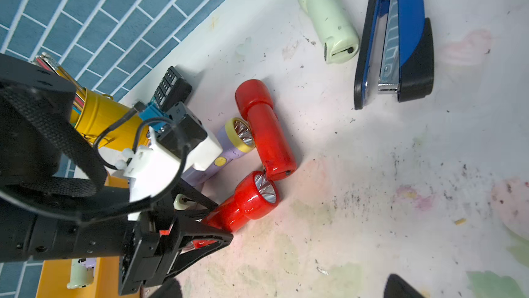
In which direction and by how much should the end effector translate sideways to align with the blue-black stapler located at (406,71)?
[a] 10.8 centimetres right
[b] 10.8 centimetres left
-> [a]
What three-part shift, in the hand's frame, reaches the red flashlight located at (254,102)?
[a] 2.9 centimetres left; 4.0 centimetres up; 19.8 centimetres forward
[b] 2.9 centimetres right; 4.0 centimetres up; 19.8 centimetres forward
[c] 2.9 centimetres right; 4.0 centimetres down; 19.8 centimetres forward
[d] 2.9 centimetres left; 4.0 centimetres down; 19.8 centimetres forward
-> [a]
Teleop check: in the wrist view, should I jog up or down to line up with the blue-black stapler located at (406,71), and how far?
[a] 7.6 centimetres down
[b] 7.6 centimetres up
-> [b]
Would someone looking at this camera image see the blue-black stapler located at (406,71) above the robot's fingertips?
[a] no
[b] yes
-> [b]
